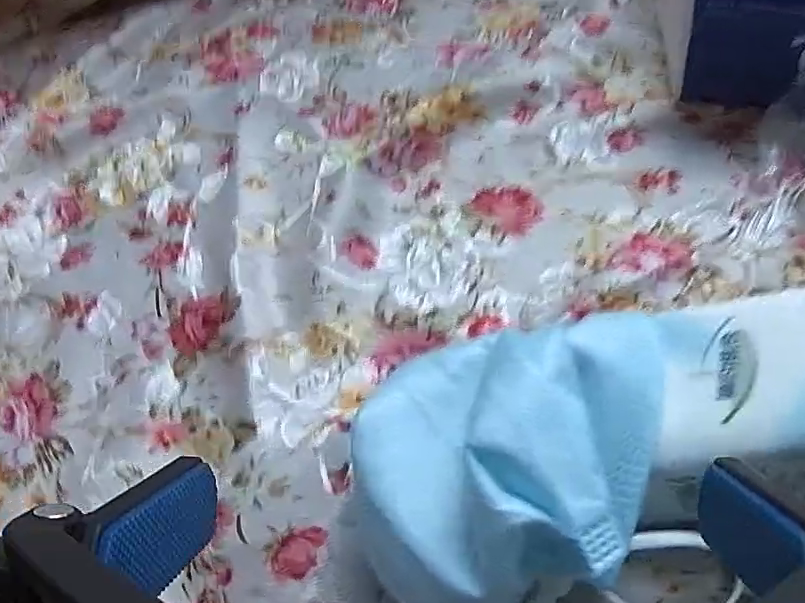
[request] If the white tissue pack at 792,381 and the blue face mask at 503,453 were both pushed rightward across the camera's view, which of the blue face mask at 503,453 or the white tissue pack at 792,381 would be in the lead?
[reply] the white tissue pack
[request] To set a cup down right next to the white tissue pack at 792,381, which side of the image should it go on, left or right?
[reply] right
